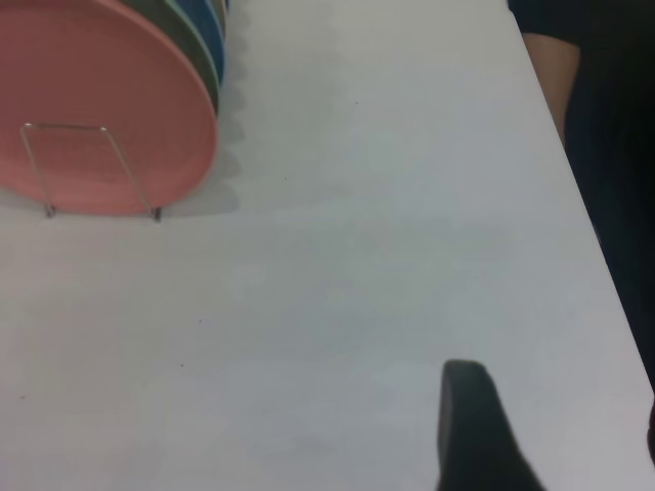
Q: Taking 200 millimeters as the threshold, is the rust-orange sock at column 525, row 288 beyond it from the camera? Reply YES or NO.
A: not in frame
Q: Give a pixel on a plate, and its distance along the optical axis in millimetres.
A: column 103, row 92, 423 millimeters
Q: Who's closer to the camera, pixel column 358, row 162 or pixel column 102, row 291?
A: pixel column 102, row 291
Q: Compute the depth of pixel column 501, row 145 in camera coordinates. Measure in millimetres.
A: 563 millimeters
